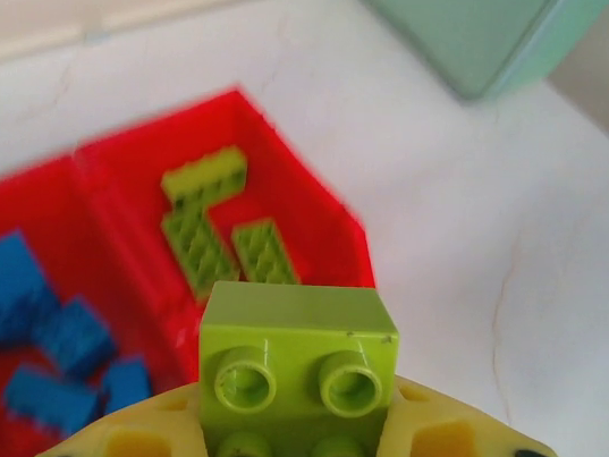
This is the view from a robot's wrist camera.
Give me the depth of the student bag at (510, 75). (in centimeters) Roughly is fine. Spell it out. not in this picture
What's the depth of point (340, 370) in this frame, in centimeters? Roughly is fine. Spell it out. seven centimetres
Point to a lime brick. (298, 348)
